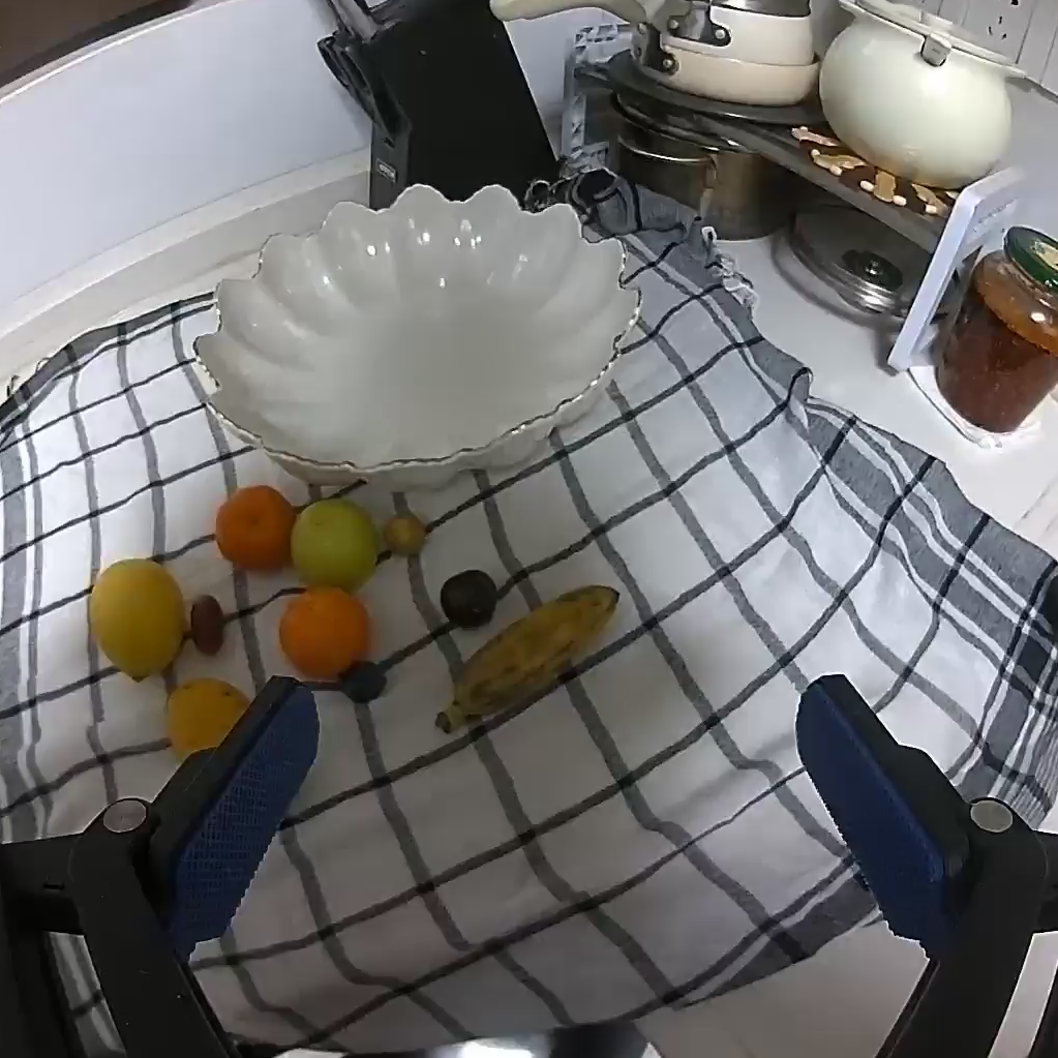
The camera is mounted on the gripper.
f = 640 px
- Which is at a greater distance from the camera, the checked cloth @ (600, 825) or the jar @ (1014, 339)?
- the jar
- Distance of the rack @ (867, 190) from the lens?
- 0.38 m
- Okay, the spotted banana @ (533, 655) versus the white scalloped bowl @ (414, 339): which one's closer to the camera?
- the spotted banana
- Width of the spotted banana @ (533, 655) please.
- 0.04 m
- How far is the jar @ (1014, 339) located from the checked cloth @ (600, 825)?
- 0.40 m
